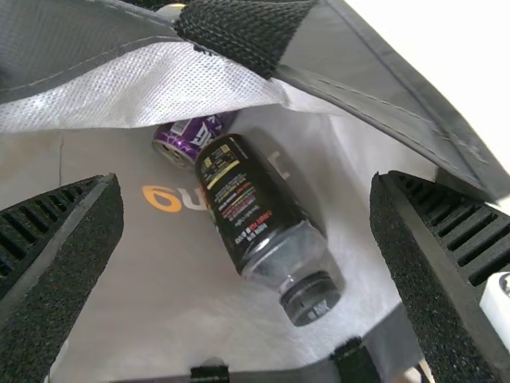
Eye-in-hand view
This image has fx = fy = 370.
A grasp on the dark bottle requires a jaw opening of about 61 mm.
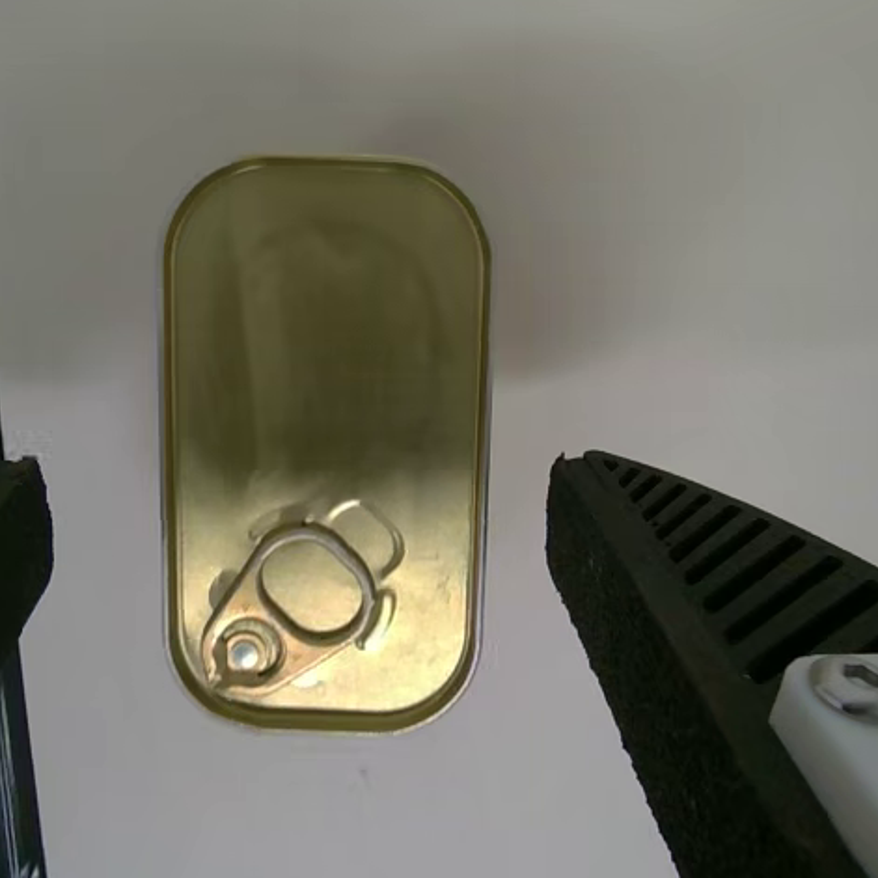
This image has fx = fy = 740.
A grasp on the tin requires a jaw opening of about 56 mm.
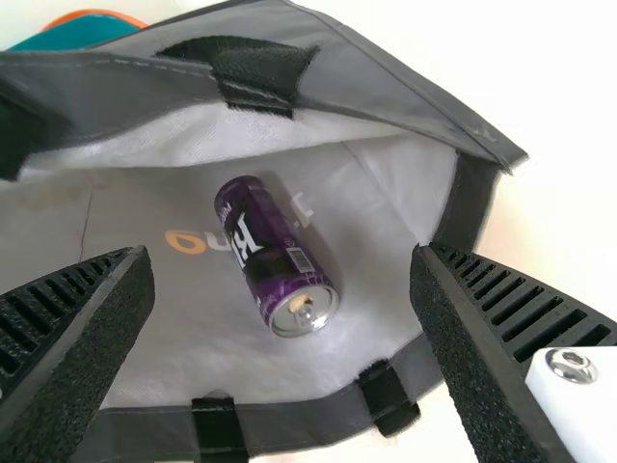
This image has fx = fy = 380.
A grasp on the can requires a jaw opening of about 51 mm.
